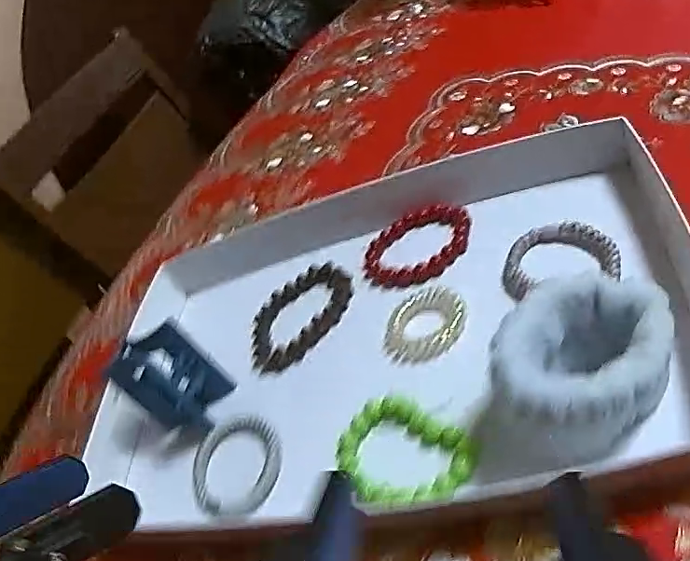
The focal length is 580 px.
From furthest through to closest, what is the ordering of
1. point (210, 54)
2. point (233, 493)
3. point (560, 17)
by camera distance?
1. point (210, 54)
2. point (560, 17)
3. point (233, 493)

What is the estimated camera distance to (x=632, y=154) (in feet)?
0.97

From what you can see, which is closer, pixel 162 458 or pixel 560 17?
pixel 162 458

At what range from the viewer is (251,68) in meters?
0.90

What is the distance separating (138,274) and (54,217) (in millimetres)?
375

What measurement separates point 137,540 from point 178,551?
0.03 meters

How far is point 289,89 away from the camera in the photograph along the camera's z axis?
0.68m

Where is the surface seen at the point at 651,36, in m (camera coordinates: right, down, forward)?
(0.254, -0.222, 0.418)

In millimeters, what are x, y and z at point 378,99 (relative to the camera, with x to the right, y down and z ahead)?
(28, -176, 538)

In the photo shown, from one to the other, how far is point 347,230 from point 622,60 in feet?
0.88

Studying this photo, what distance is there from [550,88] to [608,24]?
5.14 inches

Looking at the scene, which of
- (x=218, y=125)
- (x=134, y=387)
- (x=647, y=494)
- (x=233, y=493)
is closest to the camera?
(x=647, y=494)

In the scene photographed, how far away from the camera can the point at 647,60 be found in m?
0.40

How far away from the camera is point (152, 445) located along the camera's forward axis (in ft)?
1.11

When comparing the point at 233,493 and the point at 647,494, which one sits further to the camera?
the point at 233,493

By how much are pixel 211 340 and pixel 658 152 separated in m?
0.32

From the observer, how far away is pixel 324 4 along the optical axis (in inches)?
37.72

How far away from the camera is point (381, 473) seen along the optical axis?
0.804 feet

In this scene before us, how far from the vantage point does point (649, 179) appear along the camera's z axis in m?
0.27

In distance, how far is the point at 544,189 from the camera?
12.99 inches

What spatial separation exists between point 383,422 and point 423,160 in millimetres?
222

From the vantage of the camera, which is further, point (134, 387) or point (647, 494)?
point (134, 387)

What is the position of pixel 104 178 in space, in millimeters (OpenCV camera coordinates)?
(-398, -173, 883)
